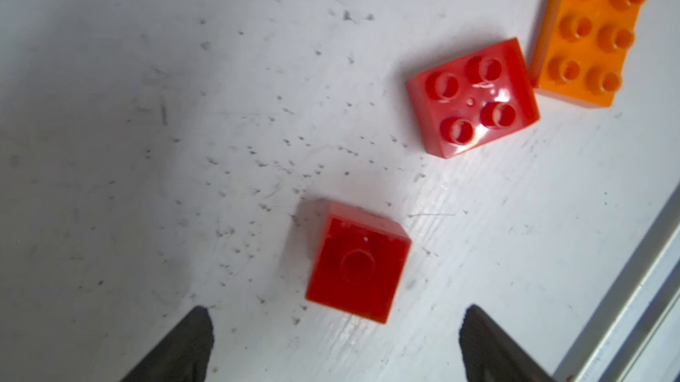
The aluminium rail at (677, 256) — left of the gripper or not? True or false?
False
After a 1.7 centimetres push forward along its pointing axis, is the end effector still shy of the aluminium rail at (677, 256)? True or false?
True
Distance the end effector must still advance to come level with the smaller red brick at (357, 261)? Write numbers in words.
Two centimetres
